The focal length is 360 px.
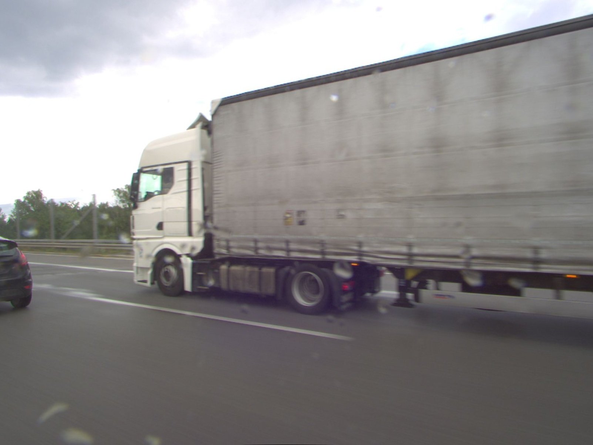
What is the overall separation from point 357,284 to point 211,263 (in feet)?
10.0

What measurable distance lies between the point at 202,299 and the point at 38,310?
3012mm

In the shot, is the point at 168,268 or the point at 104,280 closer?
the point at 168,268

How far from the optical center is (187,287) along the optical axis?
25.8ft

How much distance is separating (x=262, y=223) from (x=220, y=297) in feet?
6.25

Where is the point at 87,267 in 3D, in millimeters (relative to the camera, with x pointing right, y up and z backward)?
(-8604, -1793, -14620)

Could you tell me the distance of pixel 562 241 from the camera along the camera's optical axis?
4.62 metres

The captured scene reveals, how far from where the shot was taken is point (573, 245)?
4.56 metres

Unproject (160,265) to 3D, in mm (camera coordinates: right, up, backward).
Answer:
(-3159, -952, -8316)

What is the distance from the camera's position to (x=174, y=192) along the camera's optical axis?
801 centimetres

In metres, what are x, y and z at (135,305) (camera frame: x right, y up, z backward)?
(-3.30, -1.62, -7.29)

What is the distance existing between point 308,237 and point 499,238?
2856 millimetres

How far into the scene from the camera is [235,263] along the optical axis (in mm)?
7220

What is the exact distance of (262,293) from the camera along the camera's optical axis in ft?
22.2

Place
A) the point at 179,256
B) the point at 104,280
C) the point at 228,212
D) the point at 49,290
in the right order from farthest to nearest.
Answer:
the point at 104,280, the point at 179,256, the point at 228,212, the point at 49,290

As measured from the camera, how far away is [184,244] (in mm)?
7918

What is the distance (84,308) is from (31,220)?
63.2 metres

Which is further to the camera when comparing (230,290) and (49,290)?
(230,290)

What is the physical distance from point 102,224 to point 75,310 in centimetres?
4856

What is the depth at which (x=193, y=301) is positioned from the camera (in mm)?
7556

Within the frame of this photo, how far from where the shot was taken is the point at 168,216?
324 inches

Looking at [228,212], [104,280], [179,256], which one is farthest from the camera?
[104,280]

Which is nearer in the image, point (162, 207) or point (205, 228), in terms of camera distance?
point (205, 228)
